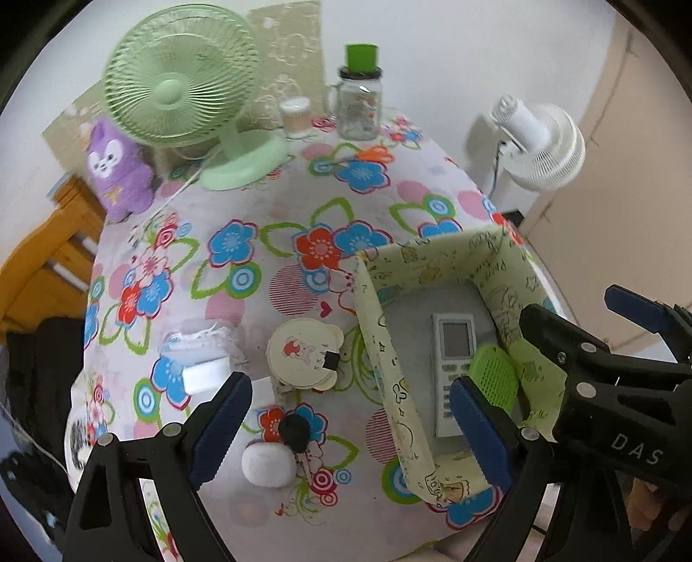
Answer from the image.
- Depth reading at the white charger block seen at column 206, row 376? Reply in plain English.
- Relative to the camera, the white charger block seen at column 206, row 376 sits at a depth of 8.6 in.
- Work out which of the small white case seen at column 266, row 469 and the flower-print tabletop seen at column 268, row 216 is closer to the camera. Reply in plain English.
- Comparing how far the small white case seen at column 266, row 469 and the flower-print tabletop seen at column 268, row 216 are from the camera, the nearer is the small white case.
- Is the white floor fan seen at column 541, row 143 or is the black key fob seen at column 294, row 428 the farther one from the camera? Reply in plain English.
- Of the white floor fan seen at column 541, row 143 and the black key fob seen at column 294, row 428, the one with the larger depth is the white floor fan.
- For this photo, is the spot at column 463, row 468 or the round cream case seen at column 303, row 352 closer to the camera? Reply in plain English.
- Comparing the spot at column 463, row 468 and the round cream case seen at column 303, row 352, the smaller distance from the camera belongs to the spot at column 463, row 468.
